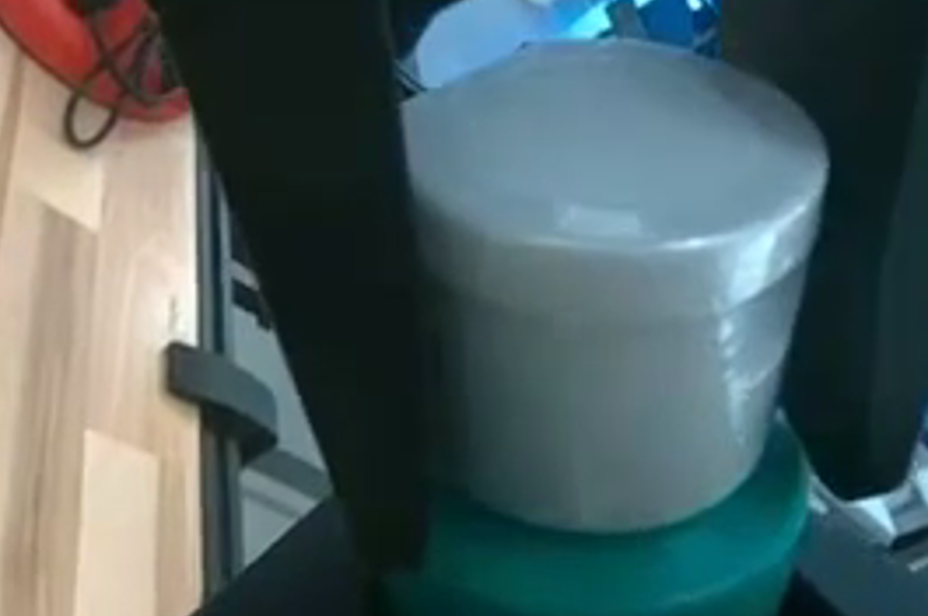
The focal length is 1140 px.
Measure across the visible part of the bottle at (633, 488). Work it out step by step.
Actual size ≈ 2.7 cm
Opposite edges: (436, 481), (807, 495)
Size in the image = √((807 − 436)² + (495 − 481)²) = 371 px
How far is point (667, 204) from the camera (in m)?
0.070
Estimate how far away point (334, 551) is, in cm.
8.5
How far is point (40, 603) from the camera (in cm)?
35.9
